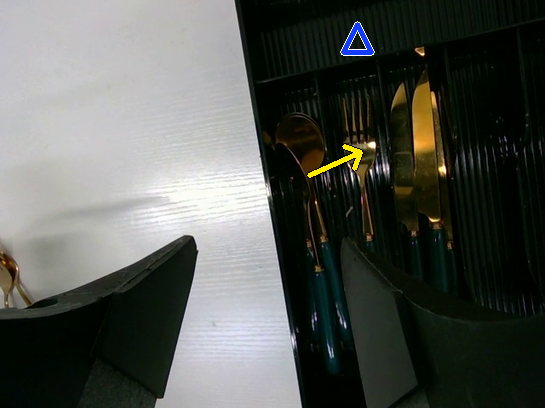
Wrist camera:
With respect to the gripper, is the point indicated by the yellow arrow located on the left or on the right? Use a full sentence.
It's right for the point indicated by the yellow arrow.
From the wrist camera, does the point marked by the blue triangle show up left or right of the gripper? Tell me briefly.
Right, judging by the image.
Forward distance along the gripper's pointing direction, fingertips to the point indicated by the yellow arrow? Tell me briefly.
Estimated 113 millimetres.
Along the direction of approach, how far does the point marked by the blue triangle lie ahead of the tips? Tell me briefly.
Something like 176 millimetres.
